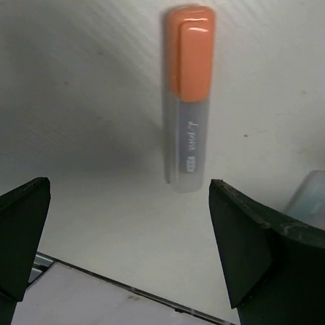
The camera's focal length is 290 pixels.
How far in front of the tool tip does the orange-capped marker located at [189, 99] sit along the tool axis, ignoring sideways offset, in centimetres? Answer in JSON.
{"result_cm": 3.9}
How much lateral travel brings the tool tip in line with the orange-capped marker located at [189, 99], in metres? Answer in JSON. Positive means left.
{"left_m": -0.033}
